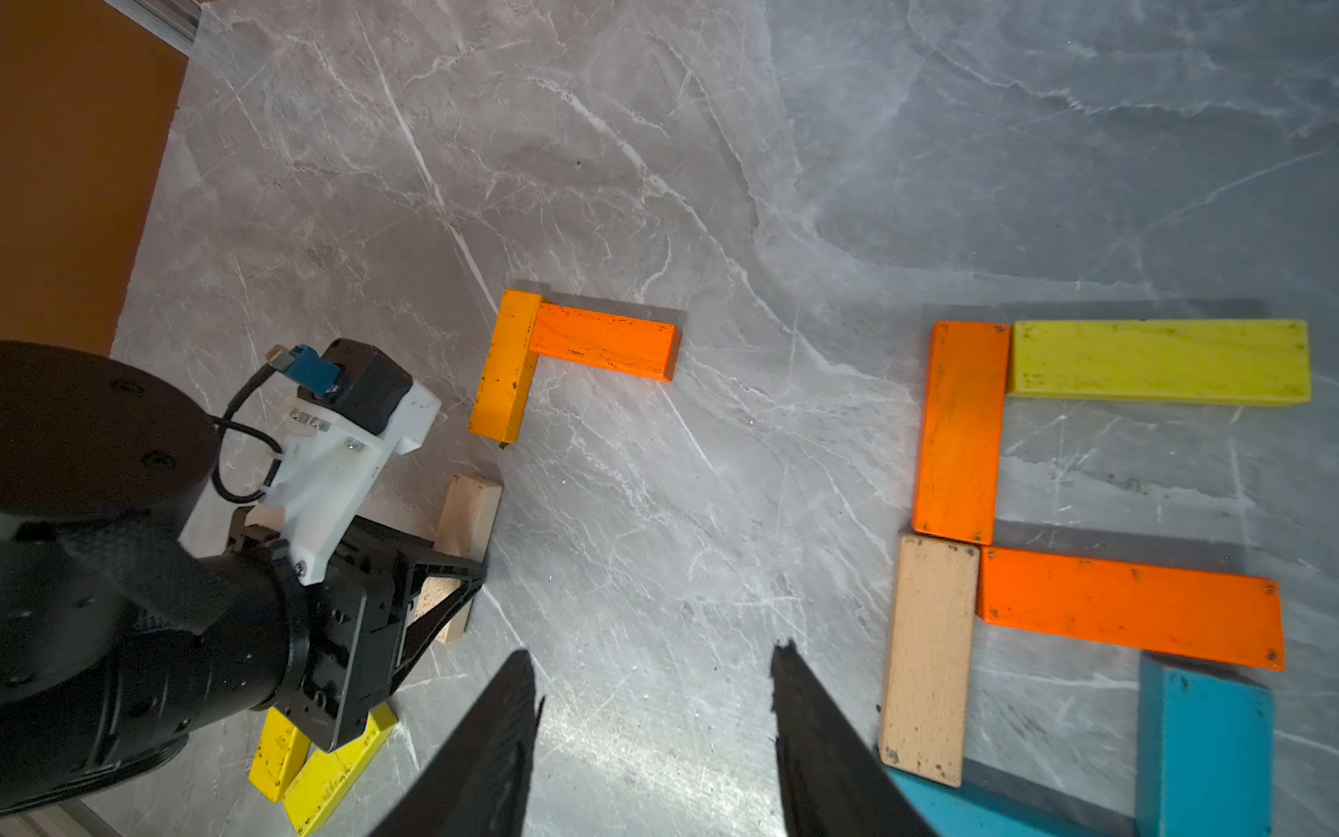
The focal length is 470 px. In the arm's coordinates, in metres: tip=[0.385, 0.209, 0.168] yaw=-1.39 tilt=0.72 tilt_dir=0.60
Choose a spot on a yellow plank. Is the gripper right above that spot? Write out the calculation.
Yellow plank: pixel (1160, 361)
Going straight down, the gripper lands at: (761, 572)
Gap right in the image ≈ 0.162 m
Gap up in the image ≈ 0.085 m
Image right, in the arm's axes = (cos(yaw), sin(yaw)) = (cos(-1.39), sin(-1.39)) = (0.180, -0.984)
Image up, in the arm's axes = (-sin(yaw), cos(yaw)) = (0.984, 0.180)
Move = gap right × image right + gap up × image up = 0.162 × (0.180, -0.984) + 0.085 × (0.984, 0.180) = (0.113, -0.144) m
New position = tip + move = (0.385, 0.209) + (0.113, -0.144) = (0.498, 0.065) m
Distance to move = √(0.113² + (-0.144)²) = 0.183 m
Lined up (within 0.02 m)? 0.183 ≥ 0.02, so no
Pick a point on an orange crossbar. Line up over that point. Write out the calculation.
Orange crossbar: pixel (1130, 605)
Going straight down, the gripper lands at: (761, 572)
Gap right in the image ≈ 0.141 m
Gap up in the image ≈ -0.002 m
Image right, in the arm's axes = (cos(yaw), sin(yaw)) = (cos(-1.39), sin(-1.39)) = (0.180, -0.984)
Image up, in the arm's axes = (-sin(yaw), cos(yaw)) = (0.984, 0.180)
Move = gap right × image right + gap up × image up = 0.141 × (0.180, -0.984) + (-0.002) × (0.984, 0.180) = (0.023, -0.139) m
New position = tip + move = (0.385, 0.209) + (0.023, -0.139) = (0.408, 0.070) m
Distance to move = √(0.023² + (-0.139)²) = 0.141 m
Lined up to begin with (within 0.02 m)? 0.141 ≥ 0.02, so no
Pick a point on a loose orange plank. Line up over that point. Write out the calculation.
Loose orange plank: pixel (605, 340)
Going straight down, the gripper lands at: (761, 572)
Gap right in the image ≈ -0.083 m
Gap up in the image ≈ 0.118 m
Image right, in the arm's axes = (cos(yaw), sin(yaw)) = (cos(-1.39), sin(-1.39)) = (0.180, -0.984)
Image up, in the arm's axes = (-sin(yaw), cos(yaw)) = (0.984, 0.180)
Move = gap right × image right + gap up × image up = -0.083 × (0.180, -0.984) + 0.118 × (0.984, 0.180) = (0.101, 0.103) m
New position = tip + move = (0.385, 0.209) + (0.101, 0.103) = (0.486, 0.312) m
Distance to move = √(0.101² + 0.103²) = 0.144 m
Lined up to begin with (within 0.02 m)? 0.144 ≥ 0.02, so no
